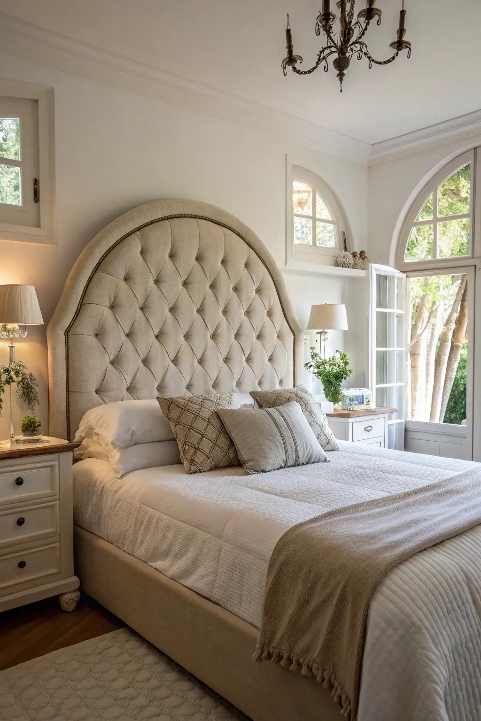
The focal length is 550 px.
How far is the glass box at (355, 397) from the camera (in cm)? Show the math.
Endpoints: (341, 399), (372, 399)
True size: about 23.8 cm
Size in pixels = 372 - 341 = 31 px
Depth = focal length * true size / size in pixels = 550 * 23.8 / 31 = 422.3 cm
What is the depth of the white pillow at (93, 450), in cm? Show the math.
Endpoints: (74, 451), (107, 453)
True size: about 17.3 cm
Size in pixels = sqrt((107 - 74)^2 + (453 - 451)^2) = 33 px
Depth = focal length * true size / size in pixels = 550 * 17.3 / 33 = 288.3 cm
